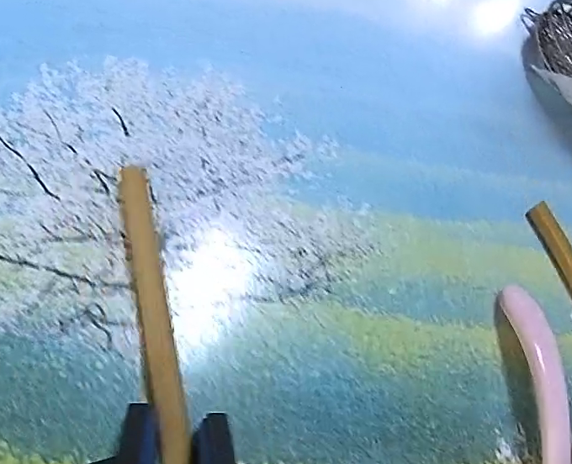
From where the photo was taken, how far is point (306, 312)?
0.502 ft

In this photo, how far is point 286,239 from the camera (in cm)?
16.1

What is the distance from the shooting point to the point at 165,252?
0.485ft

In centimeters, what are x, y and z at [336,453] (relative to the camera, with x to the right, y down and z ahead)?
(1.6, 6.2, 13.8)

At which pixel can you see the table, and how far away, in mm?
(82,12), 178 mm

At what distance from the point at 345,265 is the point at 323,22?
10.9cm

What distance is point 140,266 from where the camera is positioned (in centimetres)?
13.8

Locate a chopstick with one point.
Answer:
(154, 306)

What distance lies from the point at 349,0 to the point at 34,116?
5.80 inches

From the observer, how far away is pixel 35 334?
0.127 meters

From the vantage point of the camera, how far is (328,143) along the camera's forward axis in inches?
7.15

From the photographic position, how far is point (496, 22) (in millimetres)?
251

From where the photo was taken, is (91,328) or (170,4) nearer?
(91,328)

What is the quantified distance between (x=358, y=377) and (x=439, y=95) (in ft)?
0.413

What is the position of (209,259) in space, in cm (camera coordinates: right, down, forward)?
(-2.2, 0.8, 15.0)

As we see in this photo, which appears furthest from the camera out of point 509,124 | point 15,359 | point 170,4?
point 509,124

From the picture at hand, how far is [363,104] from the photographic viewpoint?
0.195 metres

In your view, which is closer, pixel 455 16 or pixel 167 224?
pixel 167 224

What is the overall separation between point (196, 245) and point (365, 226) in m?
0.057
